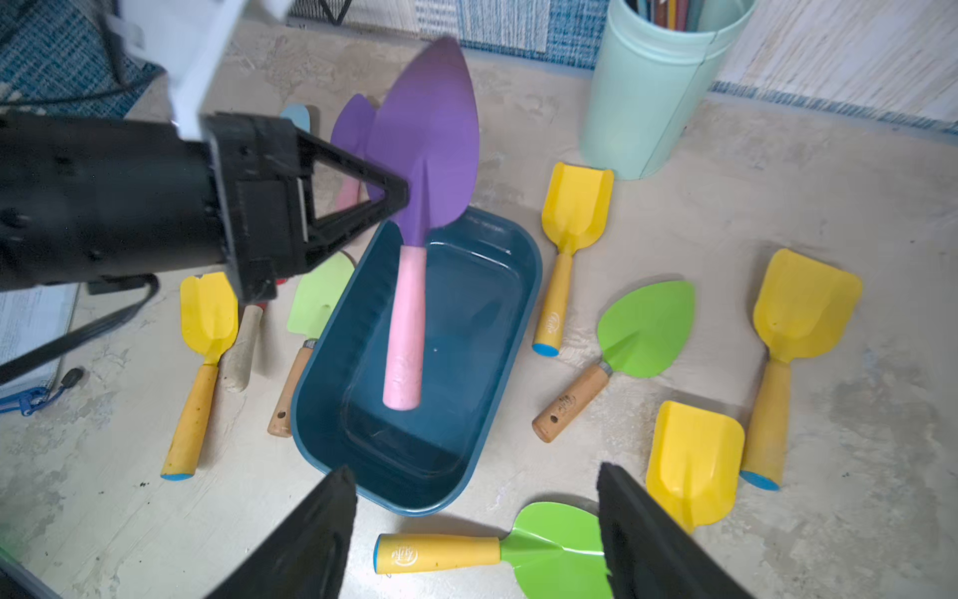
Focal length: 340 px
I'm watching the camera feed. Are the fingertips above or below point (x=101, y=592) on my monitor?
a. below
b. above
b
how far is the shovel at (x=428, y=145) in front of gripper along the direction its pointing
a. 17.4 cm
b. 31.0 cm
a
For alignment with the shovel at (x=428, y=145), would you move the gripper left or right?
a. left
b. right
a
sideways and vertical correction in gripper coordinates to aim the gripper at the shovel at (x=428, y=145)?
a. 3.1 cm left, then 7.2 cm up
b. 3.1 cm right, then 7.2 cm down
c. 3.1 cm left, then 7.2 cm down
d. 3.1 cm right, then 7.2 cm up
a
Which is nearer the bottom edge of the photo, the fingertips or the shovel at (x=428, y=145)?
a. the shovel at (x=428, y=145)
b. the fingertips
b
